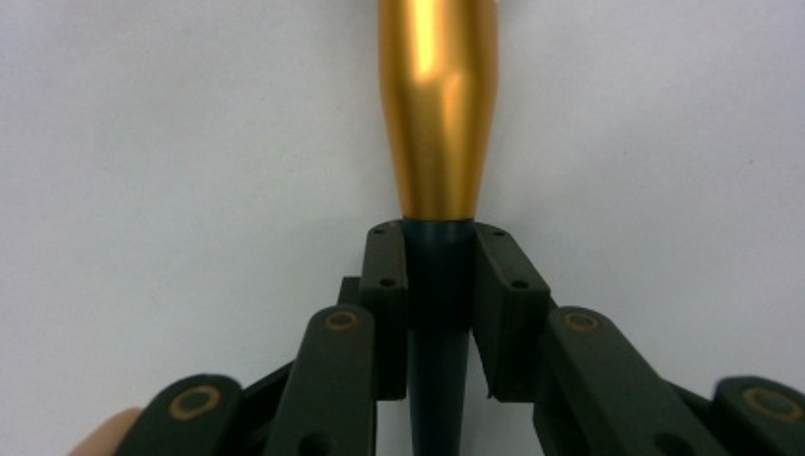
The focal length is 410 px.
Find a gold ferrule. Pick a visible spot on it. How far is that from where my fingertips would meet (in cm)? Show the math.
Where the fingertips would meet: at (437, 255), depth: about 11.4 cm
Gold ferrule: at (437, 33), depth: about 7.5 cm
Forward = object depth - fingertip depth = 7.5 - 11.4 = -3.9 cm
Right of the fingertips: about -0.3 cm
Down from the fingertips: about -4.3 cm
Straight-line distance = sqrt(forward^2 + right^2 + down^2) = sqrt((-3.9)^2 + (-0.3)^2 + (-4.3)^2) = 5.8 cm
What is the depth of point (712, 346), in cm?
14.9
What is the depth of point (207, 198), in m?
0.139
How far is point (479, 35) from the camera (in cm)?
7.6
